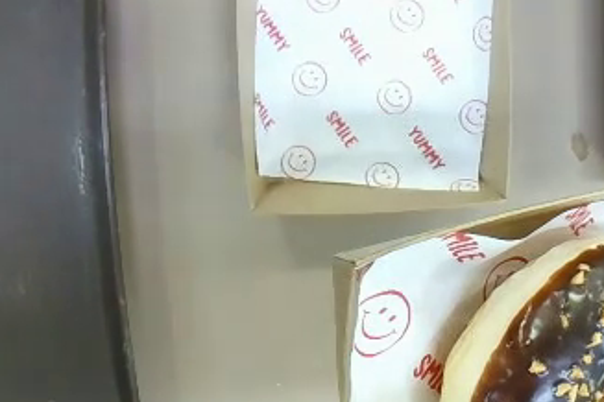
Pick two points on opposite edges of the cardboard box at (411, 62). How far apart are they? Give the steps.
Physical size ≈ 14.2 cm
Opposite edges: (239, 62), (510, 62)
Size in the image = 510 - 239 = 271 px
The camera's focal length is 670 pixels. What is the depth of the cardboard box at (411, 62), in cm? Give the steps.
Distance = focal length × physical size / size in the image = 670 × 14.2 / 271 = 35.1 cm
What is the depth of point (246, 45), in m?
0.331
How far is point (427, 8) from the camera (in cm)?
33.6
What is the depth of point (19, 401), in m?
0.355
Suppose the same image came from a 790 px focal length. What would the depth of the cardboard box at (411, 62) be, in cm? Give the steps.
Distance = focal length × physical size / size in the image = 790 × 14.2 / 271 = 41.4 cm
